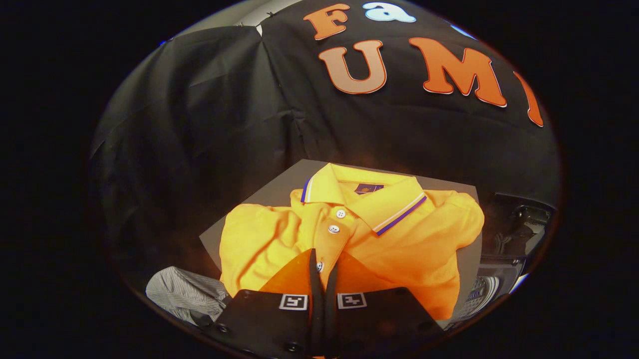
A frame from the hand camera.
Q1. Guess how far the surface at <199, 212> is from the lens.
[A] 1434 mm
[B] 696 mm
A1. B

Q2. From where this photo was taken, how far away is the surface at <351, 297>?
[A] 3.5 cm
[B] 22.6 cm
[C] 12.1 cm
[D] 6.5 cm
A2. D

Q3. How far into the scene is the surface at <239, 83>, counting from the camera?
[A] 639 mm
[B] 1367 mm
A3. A

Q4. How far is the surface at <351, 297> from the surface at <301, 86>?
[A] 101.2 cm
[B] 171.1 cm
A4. A

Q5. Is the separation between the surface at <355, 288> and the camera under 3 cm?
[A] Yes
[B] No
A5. B

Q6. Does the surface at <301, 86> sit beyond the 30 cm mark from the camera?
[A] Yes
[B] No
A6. A

